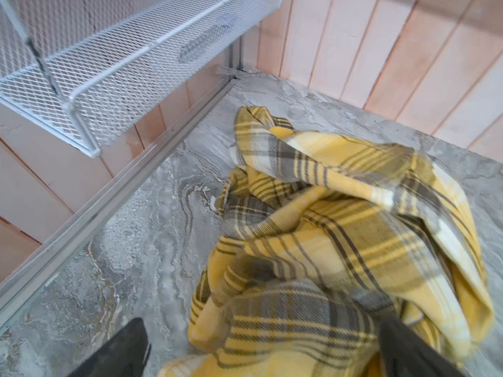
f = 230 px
* **fingertip plane to the yellow plaid cloth near (349, 239):** 7.9 cm
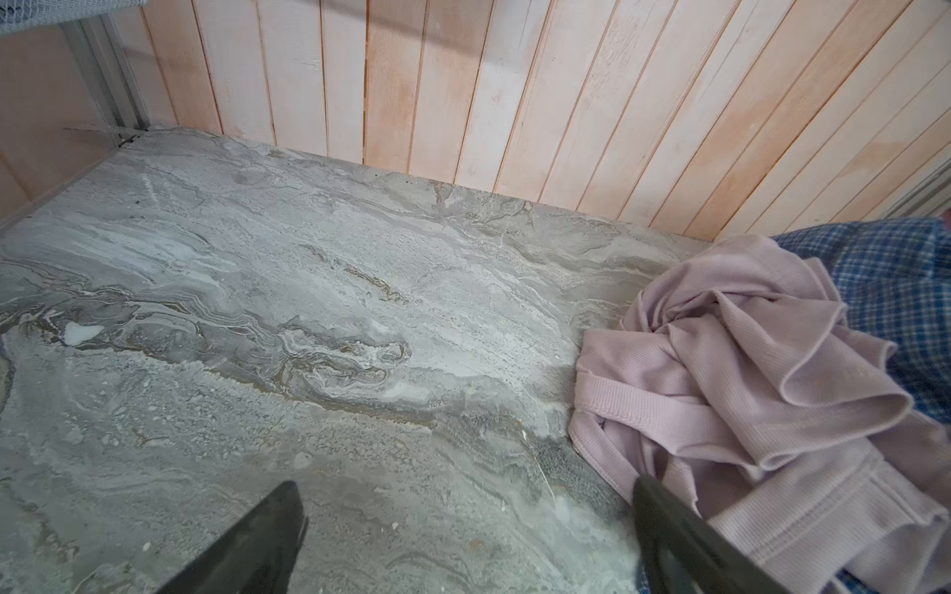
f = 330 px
* **fingertip plane to the pale pink garment near (734, 394):** 10.2 cm
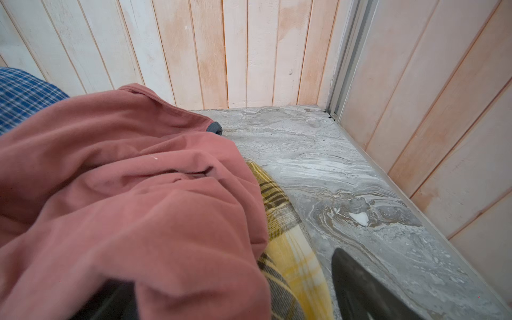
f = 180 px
* **fingertip plane to the yellow plaid cloth near (288, 263):** 3.2 cm
